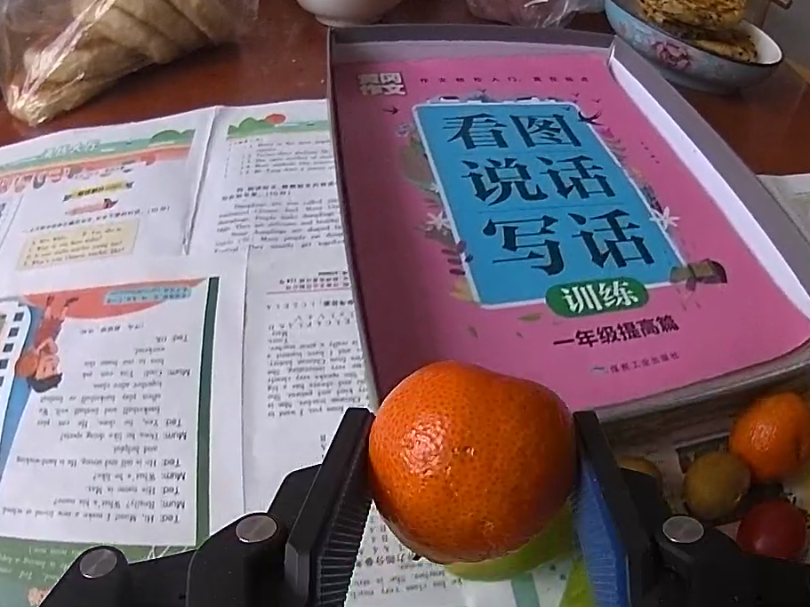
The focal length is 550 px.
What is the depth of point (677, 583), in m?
0.07
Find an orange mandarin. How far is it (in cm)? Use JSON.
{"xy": [470, 460], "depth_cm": 9.5}
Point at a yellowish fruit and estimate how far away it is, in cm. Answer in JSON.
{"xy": [715, 483], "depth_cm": 18.0}
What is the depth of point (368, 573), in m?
0.16
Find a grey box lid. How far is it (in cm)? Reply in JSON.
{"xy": [713, 161], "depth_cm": 31.7}
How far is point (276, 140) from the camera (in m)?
0.31
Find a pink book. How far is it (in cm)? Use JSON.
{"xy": [558, 216], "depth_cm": 28.1}
